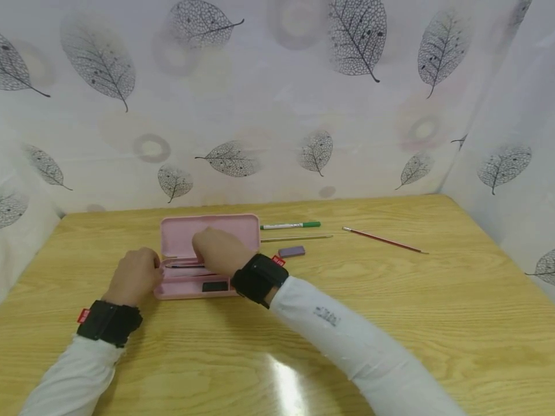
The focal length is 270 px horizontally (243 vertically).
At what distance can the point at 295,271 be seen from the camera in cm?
55.2

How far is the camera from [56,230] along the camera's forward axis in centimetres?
60.0

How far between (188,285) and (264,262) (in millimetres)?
202

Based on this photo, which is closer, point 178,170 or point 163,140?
point 163,140

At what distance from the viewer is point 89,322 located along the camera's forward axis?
0.352 metres

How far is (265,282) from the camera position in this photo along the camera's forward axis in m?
0.372

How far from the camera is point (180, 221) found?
1.799 ft

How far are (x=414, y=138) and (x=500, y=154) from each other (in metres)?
0.173

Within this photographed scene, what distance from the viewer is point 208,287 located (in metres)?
0.503

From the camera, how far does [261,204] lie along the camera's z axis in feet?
2.290

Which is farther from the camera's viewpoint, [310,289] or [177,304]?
[177,304]

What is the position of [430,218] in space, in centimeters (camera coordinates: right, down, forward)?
(37.1, 2.7, 68.5)

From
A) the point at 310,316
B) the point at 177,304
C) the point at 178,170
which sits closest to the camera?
the point at 310,316

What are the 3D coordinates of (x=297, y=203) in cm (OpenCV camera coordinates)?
(5.2, -1.3, 71.2)

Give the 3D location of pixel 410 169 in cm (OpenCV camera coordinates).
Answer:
(32.1, -10.3, 67.9)

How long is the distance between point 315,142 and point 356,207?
9.11 inches

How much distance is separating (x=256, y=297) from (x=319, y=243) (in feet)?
0.857

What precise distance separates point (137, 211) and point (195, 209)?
141mm

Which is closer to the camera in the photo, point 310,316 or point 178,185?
point 310,316

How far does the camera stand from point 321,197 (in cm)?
71.3

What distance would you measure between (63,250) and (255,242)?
0.415 meters

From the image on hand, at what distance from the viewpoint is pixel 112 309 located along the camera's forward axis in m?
0.360

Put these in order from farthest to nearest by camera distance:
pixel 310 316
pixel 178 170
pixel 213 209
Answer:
pixel 213 209
pixel 178 170
pixel 310 316
